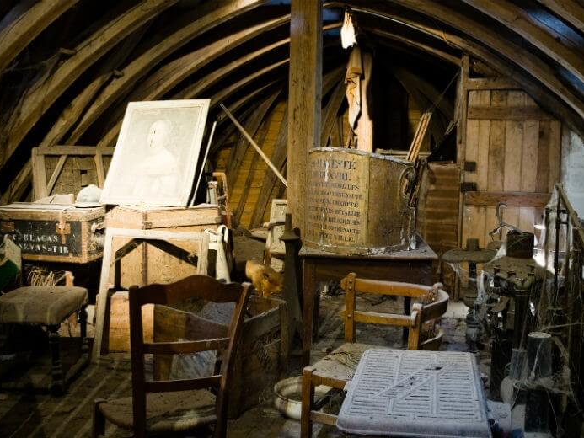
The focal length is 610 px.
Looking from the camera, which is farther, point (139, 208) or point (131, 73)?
point (131, 73)

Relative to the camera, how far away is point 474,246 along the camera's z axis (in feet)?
21.0

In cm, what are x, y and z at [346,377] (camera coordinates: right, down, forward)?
(28, 80, 307)

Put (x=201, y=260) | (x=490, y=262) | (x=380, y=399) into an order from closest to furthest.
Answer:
(x=380, y=399), (x=490, y=262), (x=201, y=260)

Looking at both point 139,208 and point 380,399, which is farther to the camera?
point 139,208

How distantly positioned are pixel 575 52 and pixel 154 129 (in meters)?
3.82

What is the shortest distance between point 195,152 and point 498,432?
399cm

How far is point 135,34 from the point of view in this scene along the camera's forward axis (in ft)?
20.8

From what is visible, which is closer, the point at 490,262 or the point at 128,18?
the point at 490,262

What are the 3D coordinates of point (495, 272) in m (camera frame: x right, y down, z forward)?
(1.36, 0.36, 4.00)

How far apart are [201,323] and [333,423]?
1.00 meters

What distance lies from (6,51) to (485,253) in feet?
14.6

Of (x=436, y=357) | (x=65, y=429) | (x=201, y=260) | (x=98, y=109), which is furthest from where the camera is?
(x=98, y=109)

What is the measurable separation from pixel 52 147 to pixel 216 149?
3.65m

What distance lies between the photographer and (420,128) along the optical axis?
704 cm

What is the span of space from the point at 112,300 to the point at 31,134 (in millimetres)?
2559

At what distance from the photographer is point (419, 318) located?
3039mm

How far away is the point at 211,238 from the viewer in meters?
5.65

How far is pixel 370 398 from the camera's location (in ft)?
7.28

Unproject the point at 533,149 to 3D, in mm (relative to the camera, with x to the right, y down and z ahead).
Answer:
(2695, -778, 6638)

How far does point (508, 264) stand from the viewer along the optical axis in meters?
4.23

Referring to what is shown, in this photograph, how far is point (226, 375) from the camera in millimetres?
2746

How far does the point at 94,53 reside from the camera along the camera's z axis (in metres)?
5.79
